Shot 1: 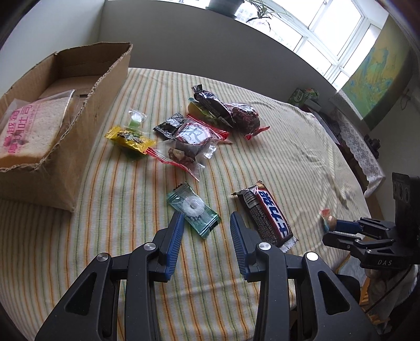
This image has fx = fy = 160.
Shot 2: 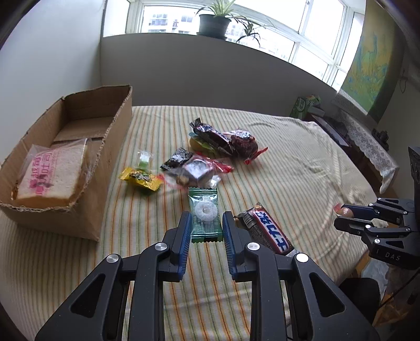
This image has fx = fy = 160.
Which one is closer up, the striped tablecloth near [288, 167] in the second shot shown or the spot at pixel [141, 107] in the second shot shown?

striped tablecloth near [288, 167] in the second shot shown

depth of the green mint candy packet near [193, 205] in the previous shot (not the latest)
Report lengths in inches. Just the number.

5.2

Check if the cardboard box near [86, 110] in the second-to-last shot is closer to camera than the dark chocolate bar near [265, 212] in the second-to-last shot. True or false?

true

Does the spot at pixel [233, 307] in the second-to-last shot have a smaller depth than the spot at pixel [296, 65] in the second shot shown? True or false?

true

